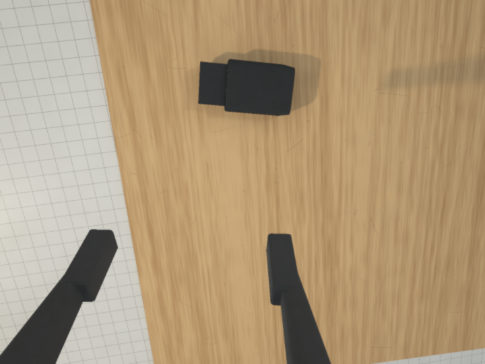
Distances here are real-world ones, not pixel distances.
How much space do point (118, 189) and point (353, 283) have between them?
0.543 feet

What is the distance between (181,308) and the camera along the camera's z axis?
0.199 meters

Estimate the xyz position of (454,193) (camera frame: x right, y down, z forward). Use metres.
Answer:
(0.139, 0.008, 0.196)

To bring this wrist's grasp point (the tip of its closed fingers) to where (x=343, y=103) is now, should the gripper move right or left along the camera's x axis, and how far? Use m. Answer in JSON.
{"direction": "right", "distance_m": 0.074}

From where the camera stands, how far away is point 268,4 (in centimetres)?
16.0

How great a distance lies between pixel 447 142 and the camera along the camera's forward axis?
18.7cm

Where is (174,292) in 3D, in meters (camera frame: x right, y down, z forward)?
(-0.044, 0.072, 0.196)

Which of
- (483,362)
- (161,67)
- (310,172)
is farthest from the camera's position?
(483,362)

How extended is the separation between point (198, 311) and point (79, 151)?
125mm

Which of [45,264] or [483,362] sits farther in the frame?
[483,362]

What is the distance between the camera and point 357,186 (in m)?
0.189

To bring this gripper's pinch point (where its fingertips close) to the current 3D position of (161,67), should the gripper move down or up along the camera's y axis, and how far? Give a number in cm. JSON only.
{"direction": "up", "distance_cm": 7.9}

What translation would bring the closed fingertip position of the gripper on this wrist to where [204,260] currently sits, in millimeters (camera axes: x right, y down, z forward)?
(-9, 33, 106)

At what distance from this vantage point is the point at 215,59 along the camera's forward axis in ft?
0.538

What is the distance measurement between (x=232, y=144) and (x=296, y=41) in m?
0.067

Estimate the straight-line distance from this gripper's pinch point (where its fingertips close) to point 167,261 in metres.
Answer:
0.114

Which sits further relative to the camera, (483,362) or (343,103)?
(483,362)

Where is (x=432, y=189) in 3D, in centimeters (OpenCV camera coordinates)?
(12.2, 0.5, 19.4)

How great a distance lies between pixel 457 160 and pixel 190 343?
213 mm

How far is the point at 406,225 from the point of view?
0.652ft

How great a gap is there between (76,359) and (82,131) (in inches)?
6.04

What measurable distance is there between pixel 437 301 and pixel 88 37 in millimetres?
280

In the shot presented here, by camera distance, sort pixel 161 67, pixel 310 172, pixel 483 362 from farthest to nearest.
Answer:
pixel 483 362
pixel 310 172
pixel 161 67

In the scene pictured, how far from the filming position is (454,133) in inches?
7.34

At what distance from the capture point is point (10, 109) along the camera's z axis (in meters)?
0.163

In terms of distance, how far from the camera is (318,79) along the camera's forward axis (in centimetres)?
17.1
